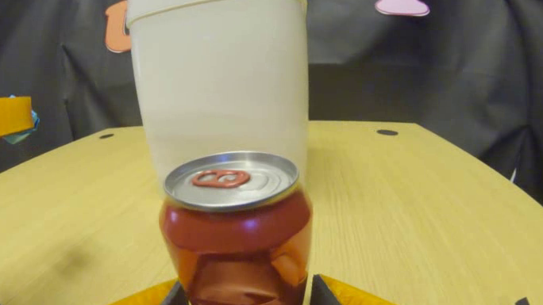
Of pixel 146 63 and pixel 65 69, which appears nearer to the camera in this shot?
pixel 146 63

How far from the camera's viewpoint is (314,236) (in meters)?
0.22

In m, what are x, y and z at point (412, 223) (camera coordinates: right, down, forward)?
(0.148, 0.080, 0.224)

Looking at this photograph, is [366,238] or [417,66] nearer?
[366,238]

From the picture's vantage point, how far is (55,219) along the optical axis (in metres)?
0.24

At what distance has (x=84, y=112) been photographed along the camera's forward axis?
0.88 m

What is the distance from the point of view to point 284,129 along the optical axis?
0.26m

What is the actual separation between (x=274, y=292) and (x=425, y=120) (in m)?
0.75

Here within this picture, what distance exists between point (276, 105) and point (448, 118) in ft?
2.13

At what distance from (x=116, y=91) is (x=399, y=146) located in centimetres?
97.4

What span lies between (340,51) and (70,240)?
0.75m

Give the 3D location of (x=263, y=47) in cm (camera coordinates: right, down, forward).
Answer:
(-0.5, -11.5, 22.5)

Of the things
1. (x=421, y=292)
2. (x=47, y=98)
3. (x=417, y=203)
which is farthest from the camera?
(x=47, y=98)

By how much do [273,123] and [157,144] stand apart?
135 mm

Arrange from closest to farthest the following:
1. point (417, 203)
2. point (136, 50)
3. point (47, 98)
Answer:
point (136, 50), point (417, 203), point (47, 98)

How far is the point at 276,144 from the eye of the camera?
10.55 inches

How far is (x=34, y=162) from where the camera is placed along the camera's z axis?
0.53 meters

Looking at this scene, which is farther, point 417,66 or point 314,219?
point 417,66

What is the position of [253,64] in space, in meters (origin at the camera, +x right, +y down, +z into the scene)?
(-0.016, -0.097, 0.232)

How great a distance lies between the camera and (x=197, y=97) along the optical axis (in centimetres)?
24.8

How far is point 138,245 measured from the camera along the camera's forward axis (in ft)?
0.68

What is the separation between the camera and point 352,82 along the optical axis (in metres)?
0.67

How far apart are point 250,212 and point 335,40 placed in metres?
0.70
